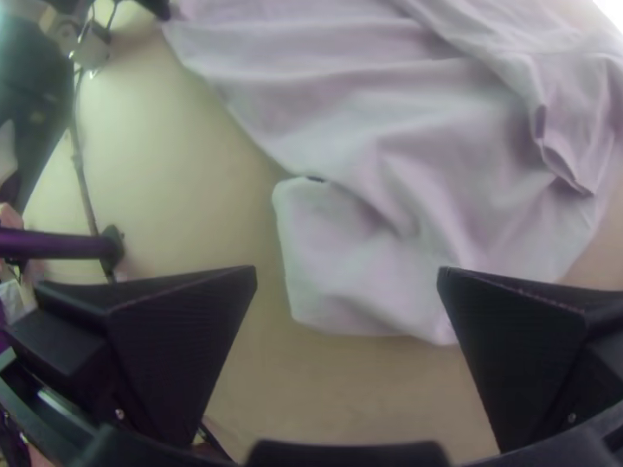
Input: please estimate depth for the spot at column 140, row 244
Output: 29.8 cm.
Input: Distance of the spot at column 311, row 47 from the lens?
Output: 25.8 cm.
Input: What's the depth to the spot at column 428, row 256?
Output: 19.9 cm.
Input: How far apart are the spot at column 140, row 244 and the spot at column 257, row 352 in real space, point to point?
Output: 17.4 cm.
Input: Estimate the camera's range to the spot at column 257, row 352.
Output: 26.2 cm.
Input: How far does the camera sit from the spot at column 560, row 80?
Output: 15.7 cm.
